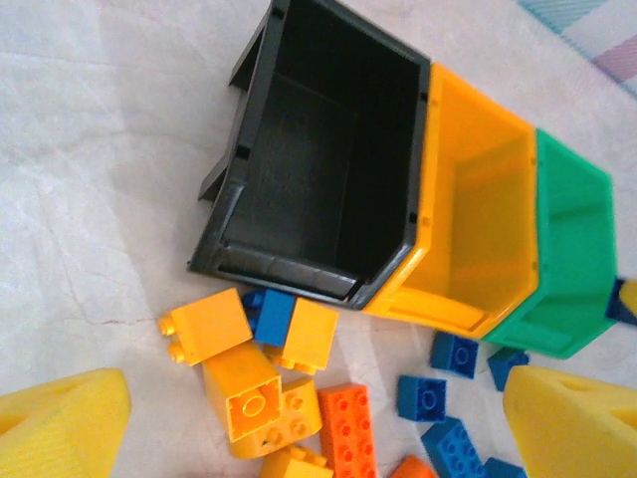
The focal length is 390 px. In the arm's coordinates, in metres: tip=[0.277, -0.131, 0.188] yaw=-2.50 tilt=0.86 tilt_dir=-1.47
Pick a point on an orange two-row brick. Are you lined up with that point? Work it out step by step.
Orange two-row brick: at (348, 427)
Spot straight below the gripper: (179, 361)
Error right in the picture ≈ 0.114 m
Error up in the picture ≈ -0.045 m
Picture right, in the arm's axes = (cos(yaw), sin(yaw)) = (cos(-2.50), sin(-2.50)) = (-0.801, -0.598)
Picture up, in the arm's axes = (-sin(yaw), cos(yaw)) = (0.598, -0.801)
Move = error right * picture right + error up * picture up = 0.114 * (-0.801, -0.598) + (-0.045) * (0.598, -0.801) = (-0.118, -0.032) m
Target = tip + move = (0.277, -0.131) + (-0.118, -0.032) = (0.159, -0.163) m
Distance to move = sqrt((-0.118)^2 + (-0.032)^2) = 0.122 m
Lined up (within 0.02 m)? 0.122 >= 0.02, so no
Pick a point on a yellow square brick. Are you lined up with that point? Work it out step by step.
Yellow square brick: at (206, 324)
Spot straight below the gripper: (179, 361)
Error right in the picture ≈ 0.011 m
Error up in the picture ≈ 0.020 m
Picture right, in the arm's axes = (cos(yaw), sin(yaw)) = (cos(-2.50), sin(-2.50)) = (-0.801, -0.598)
Picture up, in the arm's axes = (-sin(yaw), cos(yaw)) = (0.598, -0.801)
Move = error right * picture right + error up * picture up = 0.011 * (-0.801, -0.598) + 0.020 * (0.598, -0.801) = (0.003, -0.023) m
Target = tip + move = (0.277, -0.131) + (0.003, -0.023) = (0.280, -0.154) m
Distance to move = sqrt(0.003^2 + (-0.023)^2) = 0.023 m
Lined up (within 0.02 m)? 0.023 >= 0.02, so no
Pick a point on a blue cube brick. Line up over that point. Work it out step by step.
Blue cube brick: at (268, 318)
Spot straight below the gripper: (179, 361)
Error right in the picture ≈ 0.049 m
Error up in the picture ≈ 0.024 m
Picture right, in the arm's axes = (cos(yaw), sin(yaw)) = (cos(-2.50), sin(-2.50)) = (-0.801, -0.598)
Picture up, in the arm's axes = (-sin(yaw), cos(yaw)) = (0.598, -0.801)
Move = error right * picture right + error up * picture up = 0.049 * (-0.801, -0.598) + 0.024 * (0.598, -0.801) = (-0.025, -0.049) m
Target = tip + move = (0.277, -0.131) + (-0.025, -0.049) = (0.252, -0.180) m
Distance to move = sqrt((-0.025)^2 + (-0.049)^2) = 0.055 m
Lined up before moving (within 0.02 m)? 0.055 >= 0.02, so no
